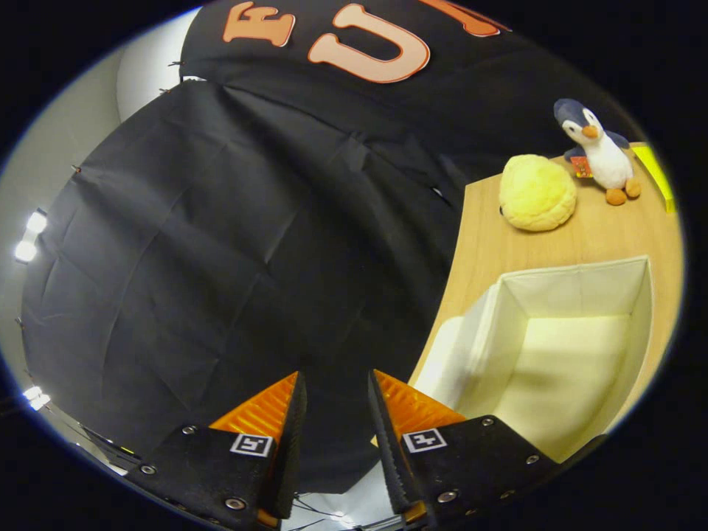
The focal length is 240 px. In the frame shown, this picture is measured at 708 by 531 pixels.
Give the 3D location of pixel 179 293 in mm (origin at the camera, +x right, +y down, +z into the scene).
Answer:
(-484, 85, 547)

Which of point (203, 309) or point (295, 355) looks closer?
point (203, 309)

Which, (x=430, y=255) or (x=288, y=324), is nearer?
(x=288, y=324)

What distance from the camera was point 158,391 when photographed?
463mm

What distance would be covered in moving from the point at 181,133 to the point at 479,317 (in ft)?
3.268

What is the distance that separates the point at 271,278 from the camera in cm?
67.9

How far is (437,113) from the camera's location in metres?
0.559

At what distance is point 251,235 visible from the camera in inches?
25.97

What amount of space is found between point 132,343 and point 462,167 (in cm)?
130.2

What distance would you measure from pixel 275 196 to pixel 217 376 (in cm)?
66.2

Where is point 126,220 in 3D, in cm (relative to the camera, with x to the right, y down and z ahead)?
(-67.2, -16.8, 47.2)

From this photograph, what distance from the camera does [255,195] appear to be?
670 mm

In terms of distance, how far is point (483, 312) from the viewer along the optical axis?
0.823 ft

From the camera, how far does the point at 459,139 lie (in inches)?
25.28

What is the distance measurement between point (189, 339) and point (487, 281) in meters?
0.775

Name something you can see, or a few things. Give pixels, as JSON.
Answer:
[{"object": "bench", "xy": [589, 240]}]

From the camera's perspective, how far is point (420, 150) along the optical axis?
76.6cm
